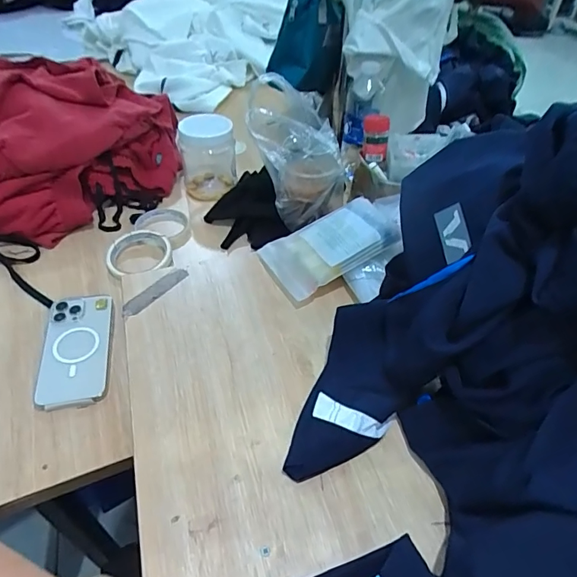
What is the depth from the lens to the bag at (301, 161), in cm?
64.7
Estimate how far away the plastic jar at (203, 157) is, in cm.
78.6
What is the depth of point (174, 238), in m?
0.72
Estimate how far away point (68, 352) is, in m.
0.54
